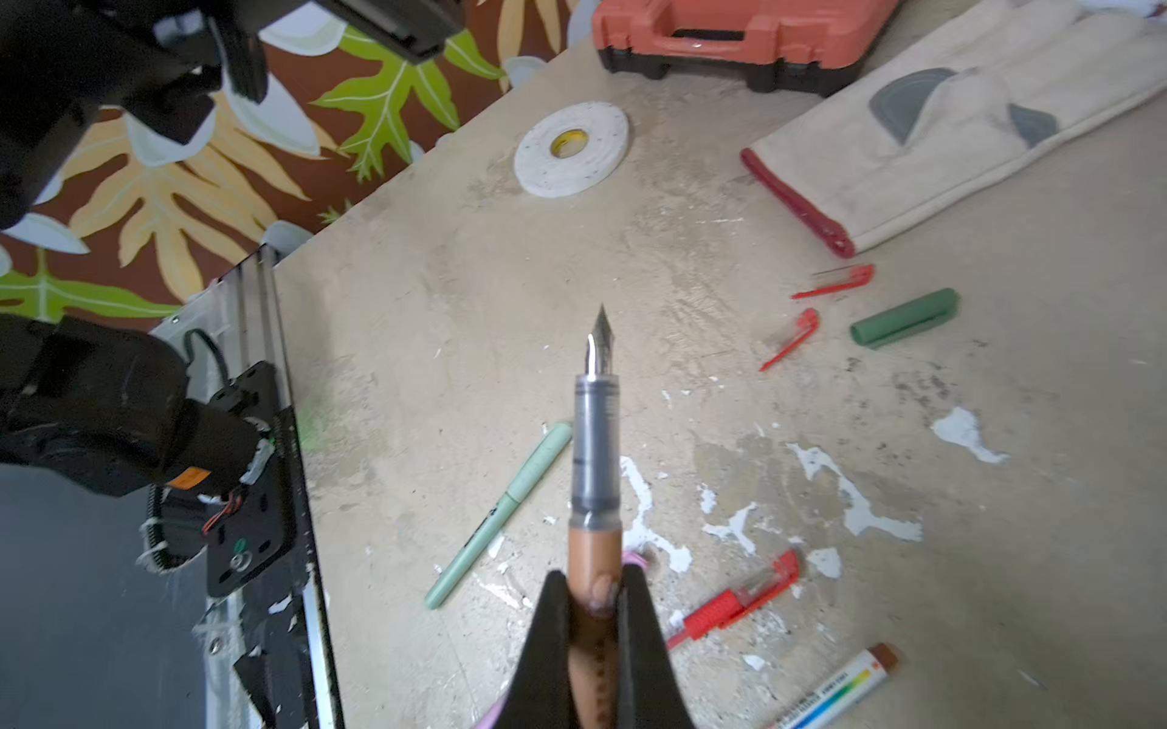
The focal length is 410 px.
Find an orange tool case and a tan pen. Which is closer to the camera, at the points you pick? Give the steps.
Orange tool case: pixel (796, 44), depth ≈ 33.1 cm
Tan pen: pixel (597, 533), depth ≈ 8.4 cm
Comparison: 8.4 < 33.1
Closer: tan pen
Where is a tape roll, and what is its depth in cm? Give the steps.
Location: (561, 168)
Edges: (516, 174), (627, 124)
Size in pixels = √((627 − 516)² + (174 − 124)²) = 122 px
True size ≈ 12.0 cm
Depth = focal length × true size / size in pixels = 410 × 12.0 / 122 = 40.3 cm
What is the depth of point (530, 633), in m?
0.074
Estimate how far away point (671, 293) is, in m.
0.311
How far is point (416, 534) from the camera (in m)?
0.287
